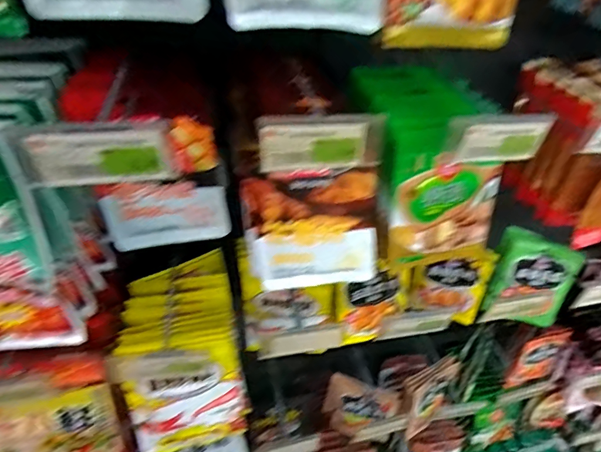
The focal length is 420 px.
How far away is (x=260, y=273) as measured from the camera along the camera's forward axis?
477 millimetres

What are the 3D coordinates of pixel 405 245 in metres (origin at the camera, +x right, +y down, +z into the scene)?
(0.130, 0.024, 0.502)

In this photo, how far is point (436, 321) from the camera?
0.511 meters

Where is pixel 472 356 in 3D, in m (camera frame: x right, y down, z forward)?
(0.372, 0.282, 0.854)

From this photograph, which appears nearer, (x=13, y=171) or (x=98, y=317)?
(x=13, y=171)

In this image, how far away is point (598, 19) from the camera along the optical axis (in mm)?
477

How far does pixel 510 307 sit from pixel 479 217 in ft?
0.432

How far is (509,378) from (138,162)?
860mm

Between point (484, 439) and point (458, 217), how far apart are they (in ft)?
2.748

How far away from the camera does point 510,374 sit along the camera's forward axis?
2.775ft

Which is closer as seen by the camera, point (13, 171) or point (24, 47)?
point (13, 171)

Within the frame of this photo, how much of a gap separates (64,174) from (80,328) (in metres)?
0.184

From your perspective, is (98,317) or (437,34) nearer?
(437,34)

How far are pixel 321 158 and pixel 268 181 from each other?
8.4 cm

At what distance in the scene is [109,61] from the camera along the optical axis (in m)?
0.435

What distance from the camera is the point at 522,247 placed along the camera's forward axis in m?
0.680

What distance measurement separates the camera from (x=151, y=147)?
1.067ft

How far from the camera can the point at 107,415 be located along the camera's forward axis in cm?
56.2

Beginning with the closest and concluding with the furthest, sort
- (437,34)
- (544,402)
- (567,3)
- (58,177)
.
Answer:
(58,177), (437,34), (567,3), (544,402)

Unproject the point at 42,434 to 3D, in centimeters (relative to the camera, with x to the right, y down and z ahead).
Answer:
(-30.9, 25.5, 54.8)

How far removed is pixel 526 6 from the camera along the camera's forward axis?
31.00 inches

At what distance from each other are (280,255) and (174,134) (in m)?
0.171

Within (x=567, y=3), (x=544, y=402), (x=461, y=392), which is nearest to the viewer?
(x=567, y=3)
